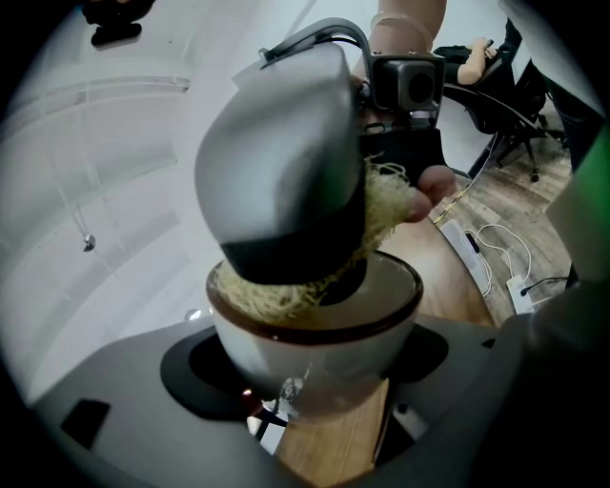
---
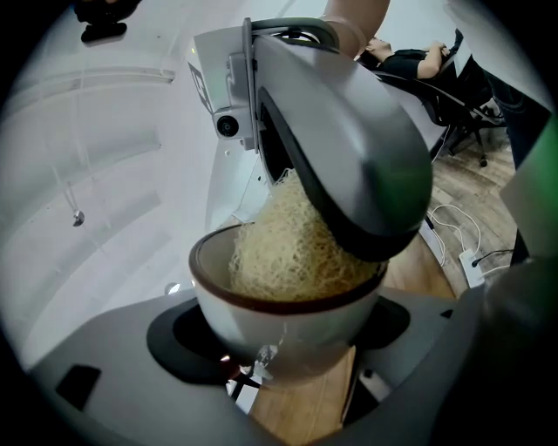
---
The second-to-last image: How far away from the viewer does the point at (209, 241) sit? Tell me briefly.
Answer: The distance between the lens and the point at (209, 241) is 2.64 m.
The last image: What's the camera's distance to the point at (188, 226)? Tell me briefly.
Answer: The point at (188, 226) appears at a camera distance of 2.79 m.
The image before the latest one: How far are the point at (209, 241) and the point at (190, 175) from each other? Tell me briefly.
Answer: Going straight from the point at (209, 241) to the point at (190, 175) covers 1.34 m.
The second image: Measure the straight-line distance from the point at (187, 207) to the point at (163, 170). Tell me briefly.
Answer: The distance from the point at (187, 207) to the point at (163, 170) is 0.96 m.
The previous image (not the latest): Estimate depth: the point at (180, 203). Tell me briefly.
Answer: In camera coordinates, the point at (180, 203) has a depth of 2.33 m.
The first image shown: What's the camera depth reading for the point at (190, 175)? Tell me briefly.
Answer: The point at (190, 175) appears at a camera distance of 1.90 m.
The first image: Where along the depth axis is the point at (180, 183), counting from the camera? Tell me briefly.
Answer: From the lens, the point at (180, 183) is about 2.04 m away.
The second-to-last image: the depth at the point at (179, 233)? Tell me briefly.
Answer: The estimated depth of the point at (179, 233) from the camera is 2.83 m.
